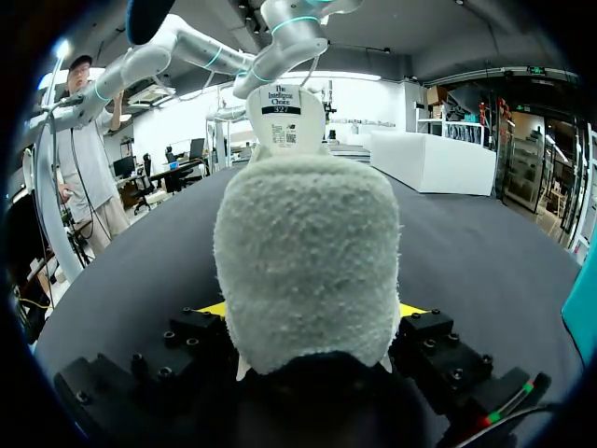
Is the separation between pixel (x=393, y=91) and the camera under 7 ft? Return a boolean.
false
Depth of pixel (x=176, y=142) from the viewer? Measure in feet. Roughly is fine.
13 ft
How far does the camera sit from pixel (x=390, y=81)? Measure in feet. Roughly is fine.
12 ft
what depth is pixel (x=172, y=145) at
Measure in feet. Roughly is fine.
13 ft
